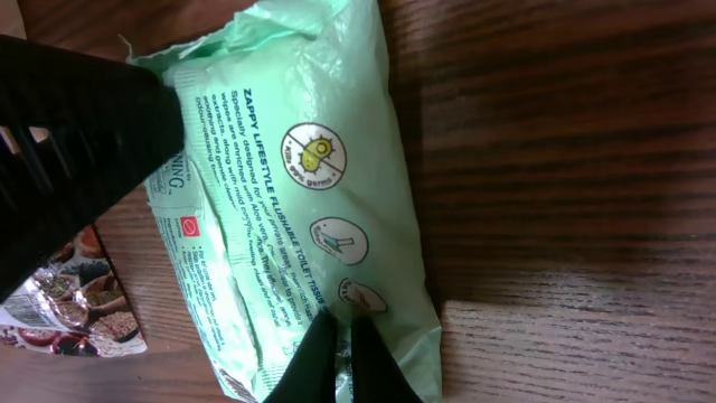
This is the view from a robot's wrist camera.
the packet at column 303, row 168 distance to camera:
7 cm
distant one of the spot at pixel column 185, row 352, the spot at pixel column 524, row 245:
the spot at pixel column 185, row 352
estimated depth of the spot at pixel column 417, row 78:
8 cm
the spot at pixel column 382, row 21 vs the spot at pixel column 130, row 259 farther:
the spot at pixel column 130, row 259
nearest pick (the spot at pixel column 47, row 310, the spot at pixel column 508, row 292):
the spot at pixel column 508, row 292
the spot at pixel column 382, row 21 to the packet at column 303, row 168 straight line:
4 cm
